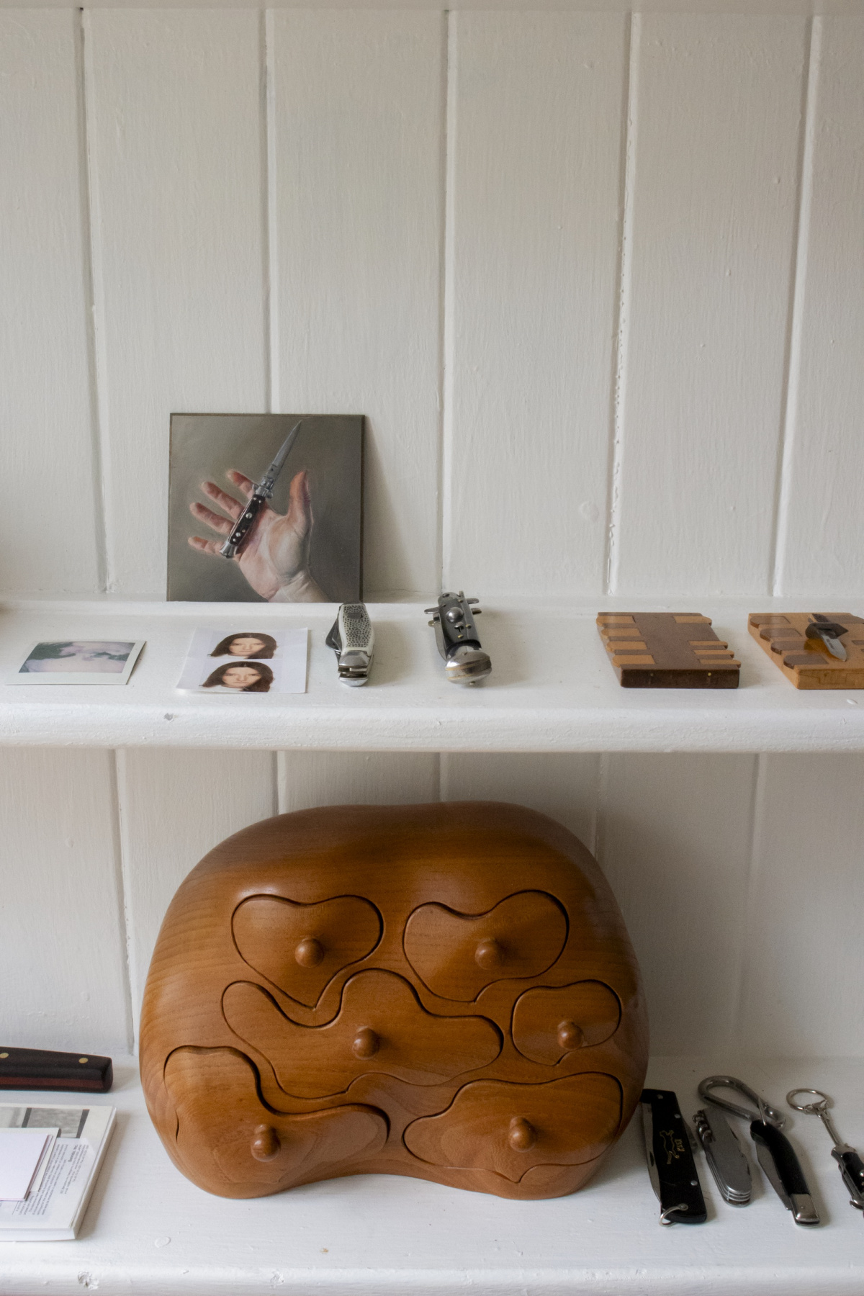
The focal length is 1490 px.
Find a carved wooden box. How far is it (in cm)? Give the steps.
Location: (394, 1004)
Endpoints: (142, 1020), (639, 993)
Span in pixels = sqrt((639 - 142)^2 + (1020 - 993)^2) = 498 px
Actual span ≈ 30.7 cm
Distance from the camera = focal length * actual span / span in pixels = 1490 * 30.7 / 498 = 91.9 cm
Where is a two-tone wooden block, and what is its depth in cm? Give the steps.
Location: (667, 651)
Endpoints: (600, 634), (740, 669)
Span in pixels = sqrt((740 - 600)^2 + (669 - 634)^2) = 144 px
Actual span ≈ 8.6 cm
Distance from the camera = focal length * actual span / span in pixels = 1490 * 8.6 / 144 = 89.0 cm
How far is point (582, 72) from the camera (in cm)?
92.9
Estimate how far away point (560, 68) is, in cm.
92.9
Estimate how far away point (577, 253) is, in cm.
95.5
